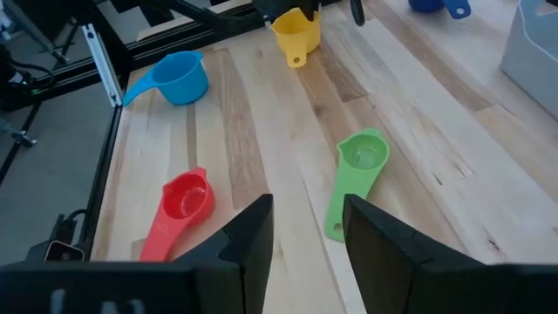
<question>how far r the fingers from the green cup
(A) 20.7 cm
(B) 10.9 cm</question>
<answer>(A)</answer>
